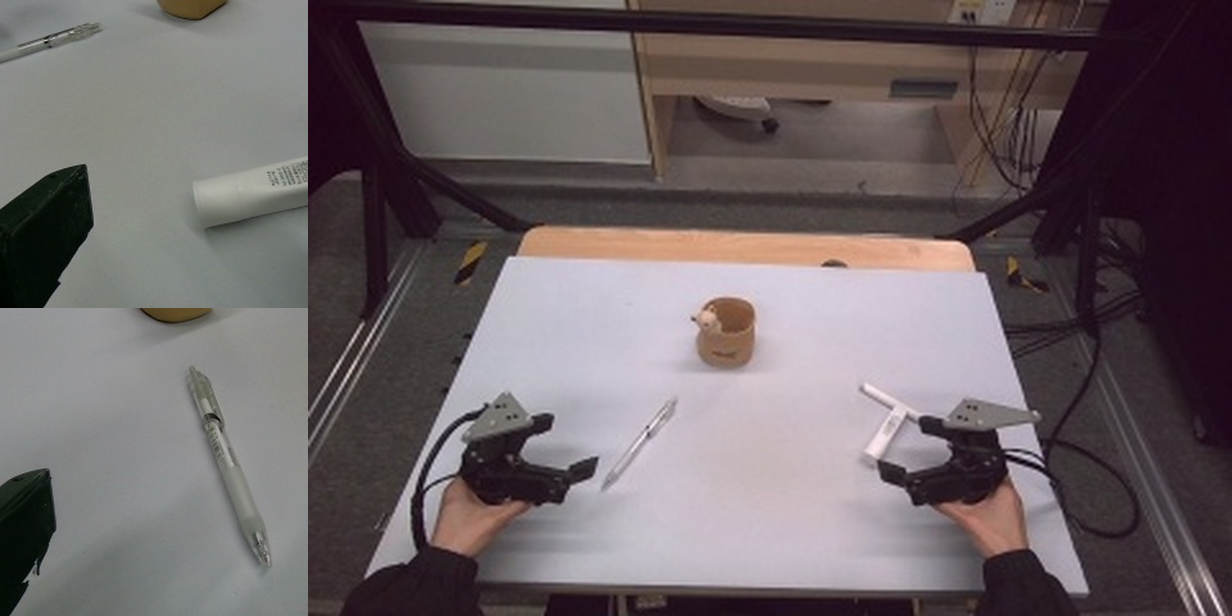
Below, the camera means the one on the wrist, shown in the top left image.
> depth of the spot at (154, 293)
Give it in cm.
Roughly 13.3 cm
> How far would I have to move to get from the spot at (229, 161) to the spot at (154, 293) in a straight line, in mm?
Roughly 83 mm
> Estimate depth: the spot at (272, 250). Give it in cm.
Roughly 12.6 cm
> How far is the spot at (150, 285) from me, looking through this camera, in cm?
Roughly 13.6 cm
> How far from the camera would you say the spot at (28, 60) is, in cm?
Roughly 33.7 cm
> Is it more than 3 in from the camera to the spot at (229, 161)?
Yes
